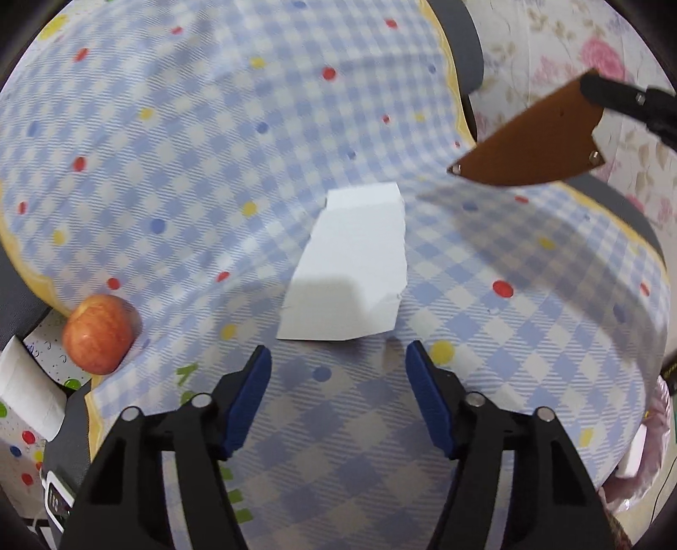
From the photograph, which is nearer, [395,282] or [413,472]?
[413,472]

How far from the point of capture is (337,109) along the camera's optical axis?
0.23 m

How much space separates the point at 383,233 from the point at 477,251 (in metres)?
0.07

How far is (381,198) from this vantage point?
0.22m

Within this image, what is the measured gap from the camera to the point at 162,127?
0.14 metres

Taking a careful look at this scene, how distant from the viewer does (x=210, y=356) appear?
0.15m

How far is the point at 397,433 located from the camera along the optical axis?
0.10 meters

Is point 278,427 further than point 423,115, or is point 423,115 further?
point 423,115

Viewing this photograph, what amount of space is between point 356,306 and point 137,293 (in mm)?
221

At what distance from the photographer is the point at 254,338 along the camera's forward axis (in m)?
0.15

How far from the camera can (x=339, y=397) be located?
115mm

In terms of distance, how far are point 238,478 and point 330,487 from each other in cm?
4.9

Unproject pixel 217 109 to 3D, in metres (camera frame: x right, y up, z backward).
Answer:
(-0.104, 0.152, -0.169)

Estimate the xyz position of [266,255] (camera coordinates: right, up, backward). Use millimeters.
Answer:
(-66, 27, -233)

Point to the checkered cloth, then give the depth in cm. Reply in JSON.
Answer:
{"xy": [191, 147], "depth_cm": 17.1}

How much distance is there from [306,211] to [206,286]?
0.13 m

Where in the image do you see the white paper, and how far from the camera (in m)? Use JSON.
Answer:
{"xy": [350, 267], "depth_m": 0.177}

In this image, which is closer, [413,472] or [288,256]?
[413,472]

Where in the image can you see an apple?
(99,334)

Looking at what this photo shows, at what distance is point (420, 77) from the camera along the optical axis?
242 millimetres
